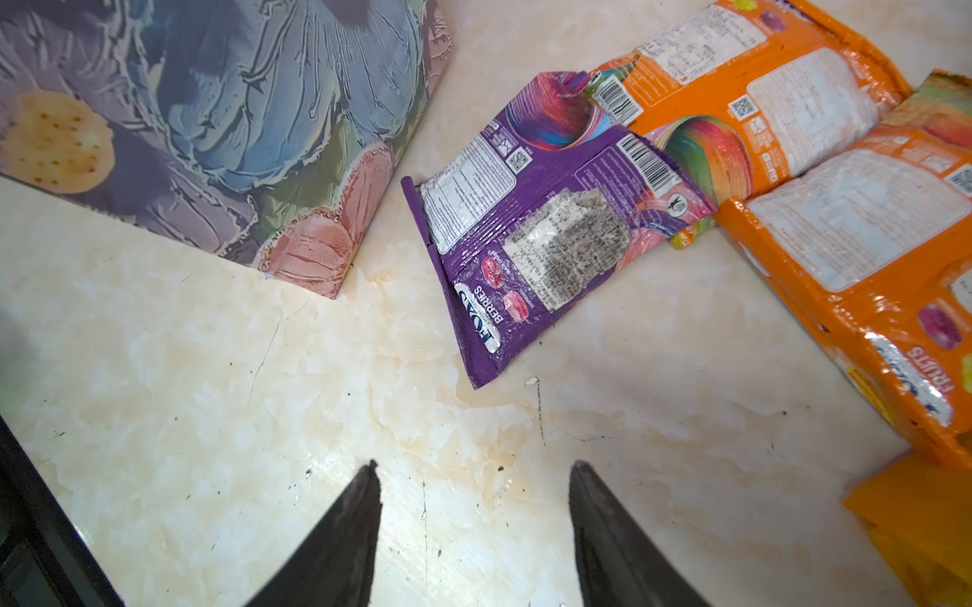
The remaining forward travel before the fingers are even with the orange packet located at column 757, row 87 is 162 millimetres.
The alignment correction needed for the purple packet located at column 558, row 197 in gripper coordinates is 50 millimetres to the right and 46 millimetres up.
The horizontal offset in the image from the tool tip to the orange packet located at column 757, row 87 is 169 millimetres to the right.
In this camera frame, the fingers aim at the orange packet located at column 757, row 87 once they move up.
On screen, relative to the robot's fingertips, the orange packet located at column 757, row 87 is higher.
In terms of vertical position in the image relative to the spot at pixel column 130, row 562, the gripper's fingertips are further up.
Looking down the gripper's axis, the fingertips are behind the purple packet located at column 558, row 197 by 125 millimetres.
